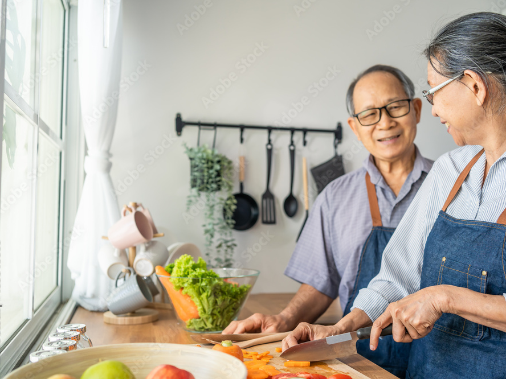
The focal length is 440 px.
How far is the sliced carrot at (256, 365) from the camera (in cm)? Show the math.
Opposite edges: (243, 363), (266, 363)
Physical size ~ 3.9 cm
Size in pixels = 266 - 243 = 23 px
Distance from the camera = focal length * physical size / size in pixels = 440 * 3.9 / 23 = 74.6 cm
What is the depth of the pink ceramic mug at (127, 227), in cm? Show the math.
Opposite edges: (110, 242), (149, 222)
Physical size ~ 13.9 cm
Size in pixels = sqrt((149 - 110)**2 + (242 - 222)**2) = 44 px
Distance from the camera = focal length * physical size / size in pixels = 440 * 13.9 / 44 = 139.0 cm
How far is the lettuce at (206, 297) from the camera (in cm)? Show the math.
Opposite edges: (160, 275), (236, 315)
Physical size ~ 21.9 cm
Size in pixels = sqrt((236 - 160)**2 + (315 - 275)**2) = 86 px
Distance from the camera = focal length * physical size / size in pixels = 440 * 21.9 / 86 = 112.0 cm
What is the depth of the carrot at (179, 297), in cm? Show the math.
Opposite edges: (159, 265), (188, 320)
Physical size ~ 16.0 cm
Size in pixels = sqrt((188 - 159)**2 + (320 - 265)**2) = 62 px
Distance from the camera = focal length * physical size / size in pixels = 440 * 16.0 / 62 = 113.5 cm
